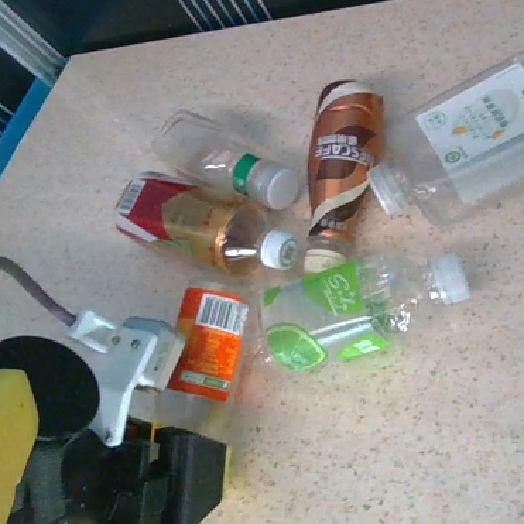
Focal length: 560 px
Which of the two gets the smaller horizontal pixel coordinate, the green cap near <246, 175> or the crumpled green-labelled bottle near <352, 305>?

The green cap

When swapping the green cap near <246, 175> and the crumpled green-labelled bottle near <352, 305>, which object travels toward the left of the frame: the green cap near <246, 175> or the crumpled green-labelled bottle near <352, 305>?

The crumpled green-labelled bottle

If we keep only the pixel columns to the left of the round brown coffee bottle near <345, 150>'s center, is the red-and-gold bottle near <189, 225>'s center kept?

Yes

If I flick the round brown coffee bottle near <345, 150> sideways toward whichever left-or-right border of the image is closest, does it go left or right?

Right

